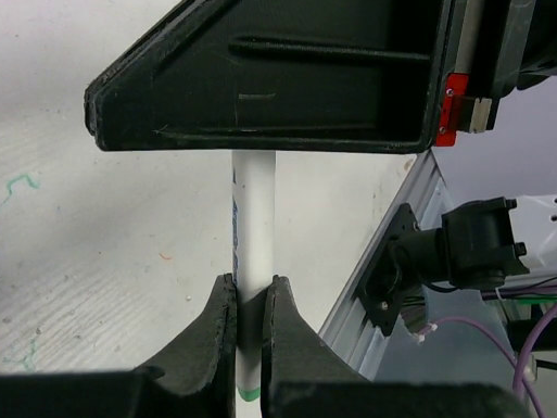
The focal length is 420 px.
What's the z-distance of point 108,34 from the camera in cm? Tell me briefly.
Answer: Point 108,34 is at a depth of 28.1cm.
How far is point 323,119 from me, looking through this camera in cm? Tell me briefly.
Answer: The camera's distance to point 323,119 comes out to 10.8cm.
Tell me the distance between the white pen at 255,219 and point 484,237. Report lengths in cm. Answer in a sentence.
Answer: distance from the white pen at 255,219 to point 484,237 is roughly 36.6cm
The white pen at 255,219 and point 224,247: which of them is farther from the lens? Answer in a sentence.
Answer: In terms of distance to the camera, between the white pen at 255,219 and point 224,247 the larger belongs to point 224,247.
